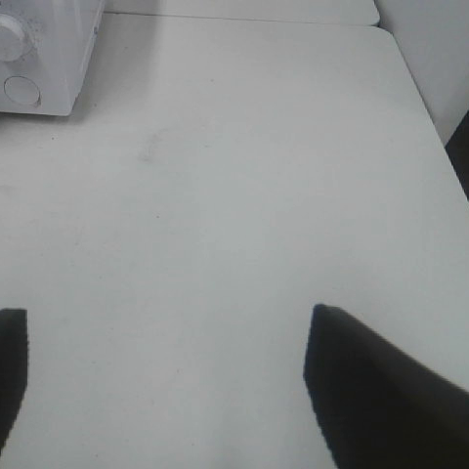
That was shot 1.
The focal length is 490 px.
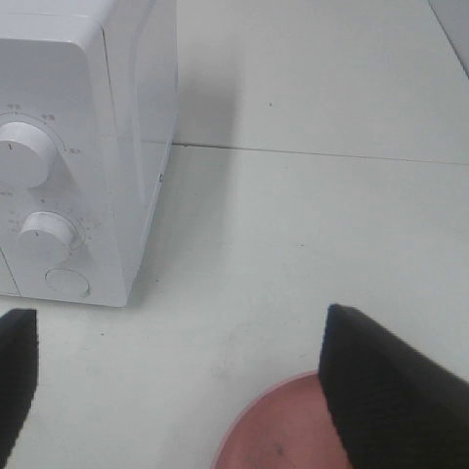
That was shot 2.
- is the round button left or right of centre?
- left
